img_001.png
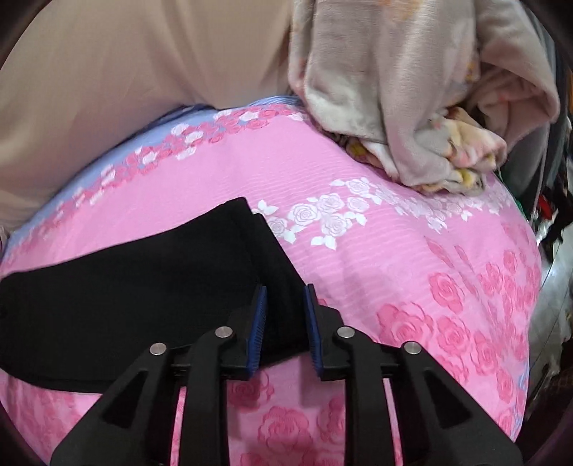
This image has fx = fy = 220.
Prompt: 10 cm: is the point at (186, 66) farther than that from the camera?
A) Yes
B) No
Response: A) Yes

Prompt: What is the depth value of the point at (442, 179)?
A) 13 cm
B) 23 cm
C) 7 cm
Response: B) 23 cm

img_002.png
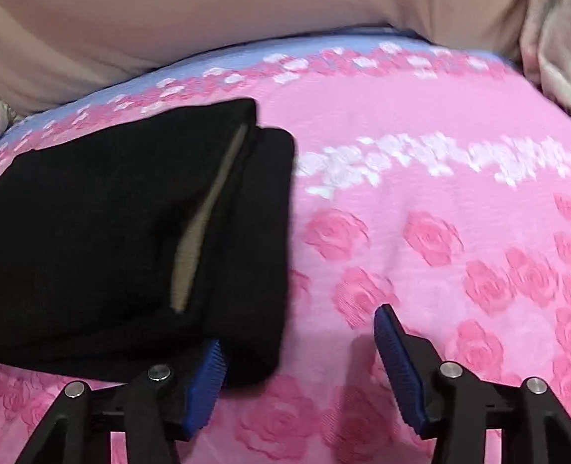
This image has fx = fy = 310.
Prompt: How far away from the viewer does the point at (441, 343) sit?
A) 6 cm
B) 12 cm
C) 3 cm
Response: B) 12 cm

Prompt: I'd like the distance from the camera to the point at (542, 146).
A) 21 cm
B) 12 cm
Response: A) 21 cm

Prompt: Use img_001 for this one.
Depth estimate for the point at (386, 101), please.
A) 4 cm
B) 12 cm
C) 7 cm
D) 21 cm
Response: D) 21 cm

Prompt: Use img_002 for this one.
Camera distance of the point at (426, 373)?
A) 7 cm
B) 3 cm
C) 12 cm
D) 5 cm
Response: A) 7 cm

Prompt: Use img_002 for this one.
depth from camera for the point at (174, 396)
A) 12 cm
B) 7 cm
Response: B) 7 cm

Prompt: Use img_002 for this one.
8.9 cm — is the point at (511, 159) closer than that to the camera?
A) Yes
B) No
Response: B) No

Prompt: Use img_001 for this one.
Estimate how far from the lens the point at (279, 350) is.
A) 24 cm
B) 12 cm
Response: B) 12 cm

